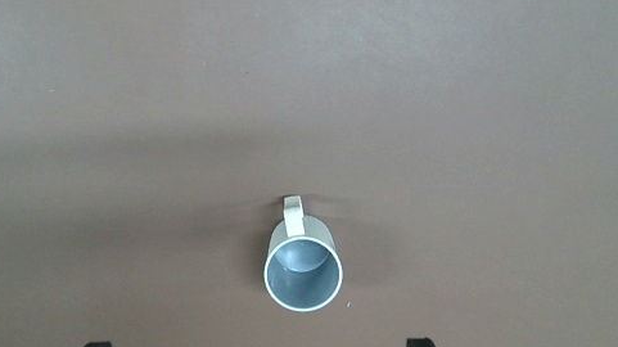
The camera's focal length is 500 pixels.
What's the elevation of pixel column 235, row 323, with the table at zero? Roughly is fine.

0 cm

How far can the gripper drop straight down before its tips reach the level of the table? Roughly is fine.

43 cm

